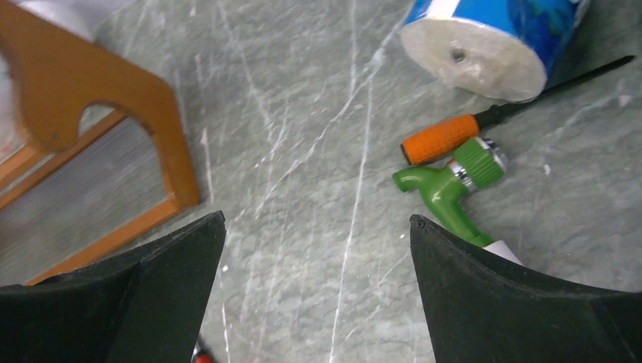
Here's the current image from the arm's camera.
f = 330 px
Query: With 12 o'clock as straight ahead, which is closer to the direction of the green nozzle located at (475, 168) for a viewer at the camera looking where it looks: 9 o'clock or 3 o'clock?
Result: 3 o'clock
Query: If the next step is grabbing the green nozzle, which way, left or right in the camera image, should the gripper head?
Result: right
